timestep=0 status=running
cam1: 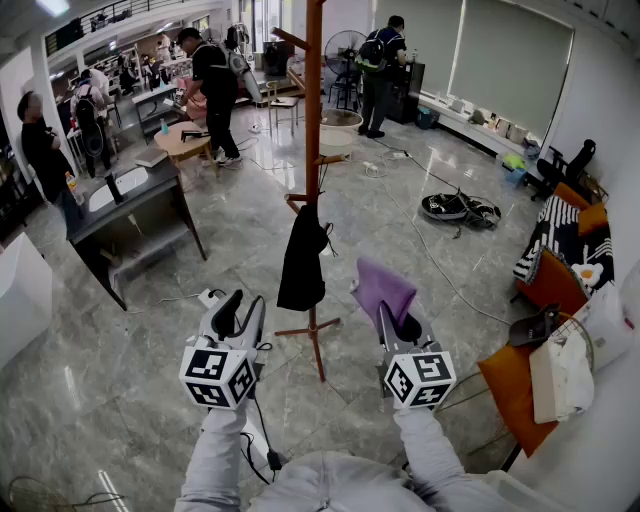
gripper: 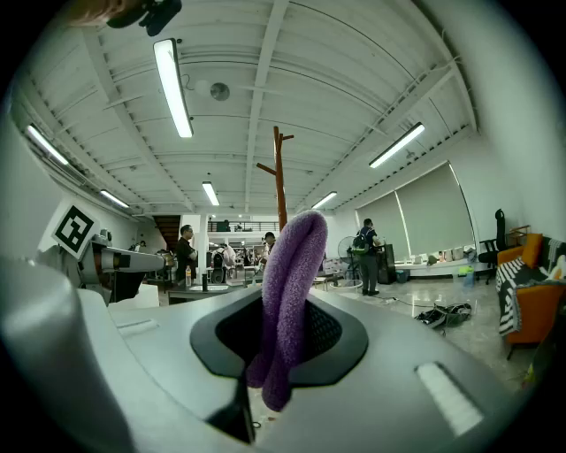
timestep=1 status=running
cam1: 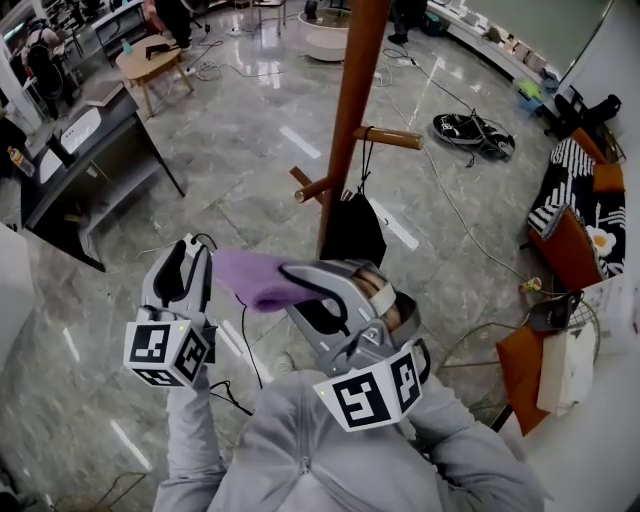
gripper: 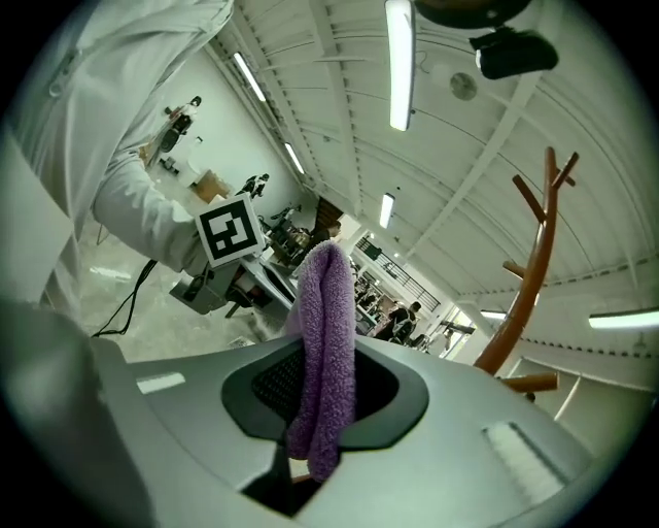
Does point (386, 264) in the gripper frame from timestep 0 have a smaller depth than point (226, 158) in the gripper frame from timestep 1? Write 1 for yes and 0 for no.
1
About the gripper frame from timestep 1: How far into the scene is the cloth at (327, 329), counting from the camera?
0.3 ft
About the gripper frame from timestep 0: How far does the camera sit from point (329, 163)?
8.5 ft
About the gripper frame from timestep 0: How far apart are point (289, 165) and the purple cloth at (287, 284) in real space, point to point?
9.1 ft
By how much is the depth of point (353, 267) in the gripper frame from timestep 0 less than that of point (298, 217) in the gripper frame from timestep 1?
6.2 ft
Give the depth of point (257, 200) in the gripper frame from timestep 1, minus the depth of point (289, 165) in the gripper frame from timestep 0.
6.4 ft
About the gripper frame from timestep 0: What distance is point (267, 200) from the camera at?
13.5 ft
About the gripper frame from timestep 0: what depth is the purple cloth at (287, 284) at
0.3 ft
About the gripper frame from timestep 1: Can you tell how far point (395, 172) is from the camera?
7.1 ft
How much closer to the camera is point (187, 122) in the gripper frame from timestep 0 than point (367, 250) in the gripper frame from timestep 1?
12.5 ft
